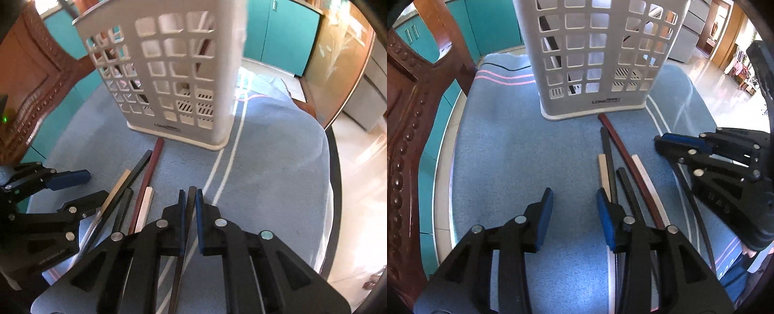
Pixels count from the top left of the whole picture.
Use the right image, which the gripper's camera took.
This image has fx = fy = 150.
What's the distance from my viewpoint to the blue cloth located at [512, 155]? Round it. Don't use digits.
fourteen centimetres
How far into the scene is the point at [632, 148], counting from the camera? Round it. Don't use digits.
fifteen centimetres
Guess how far the point at [665, 197] is from the lens. Round it. Don't use digits.
twelve centimetres
Is the gap between the camera and the point at [622, 151] smaller than 30 centimetres?
yes
What's the distance between the point at [528, 41] and the blue cloth located at [512, 155]? Round it. Don't use digits.
eleven centimetres
